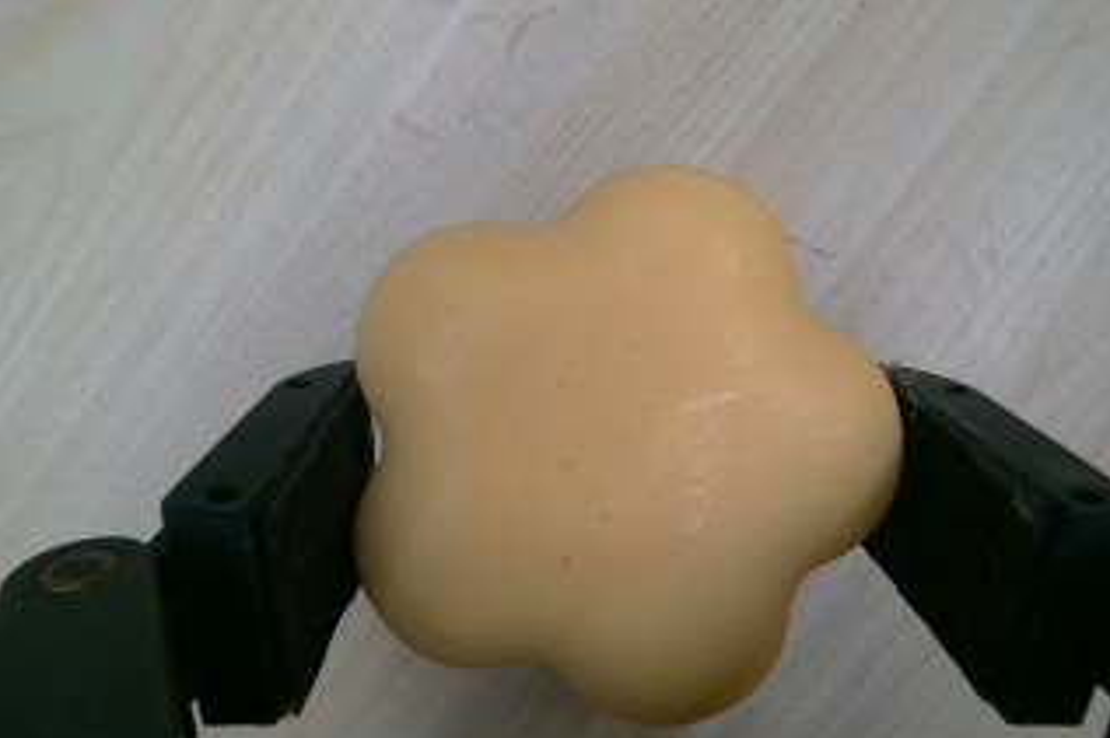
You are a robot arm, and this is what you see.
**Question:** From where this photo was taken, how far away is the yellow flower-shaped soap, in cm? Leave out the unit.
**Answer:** 8.1

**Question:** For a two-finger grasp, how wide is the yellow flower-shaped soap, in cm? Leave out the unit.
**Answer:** 5.8

